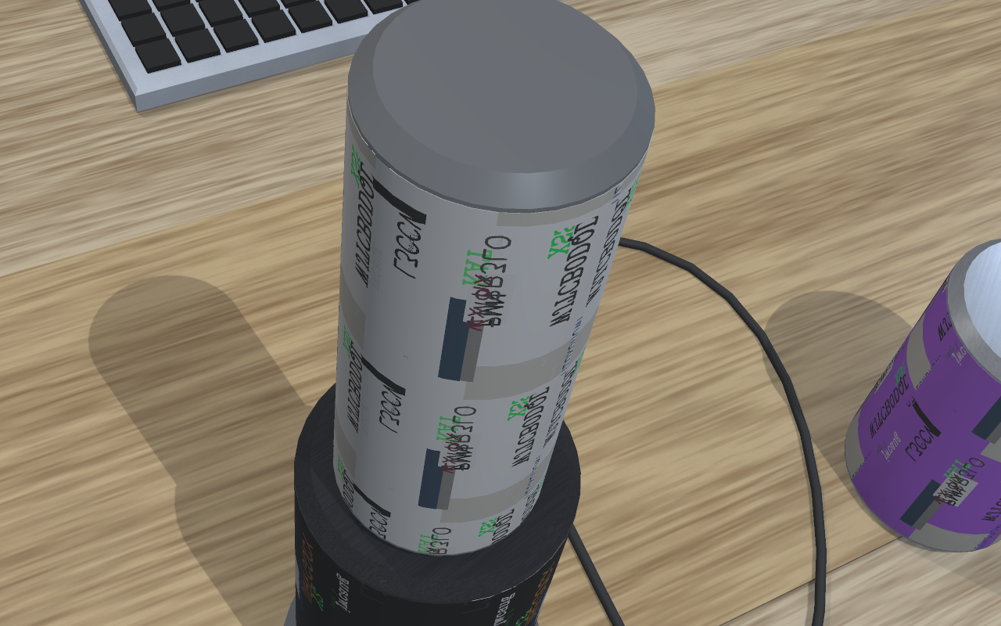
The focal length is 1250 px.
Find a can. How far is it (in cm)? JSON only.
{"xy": [474, 256], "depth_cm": 20.8}
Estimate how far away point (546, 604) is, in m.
0.46
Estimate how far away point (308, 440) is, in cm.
31.9
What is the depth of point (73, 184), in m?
0.55
